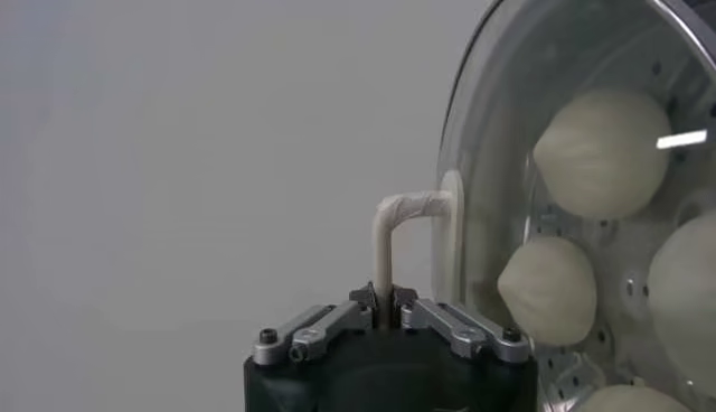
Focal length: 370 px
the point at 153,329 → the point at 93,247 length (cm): 12.3
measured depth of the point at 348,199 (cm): 49.4
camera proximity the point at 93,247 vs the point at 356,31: point at 93,247
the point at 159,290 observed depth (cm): 44.7
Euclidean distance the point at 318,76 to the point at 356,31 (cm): 8.6
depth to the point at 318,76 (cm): 50.7
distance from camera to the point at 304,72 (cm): 50.6
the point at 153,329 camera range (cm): 44.1
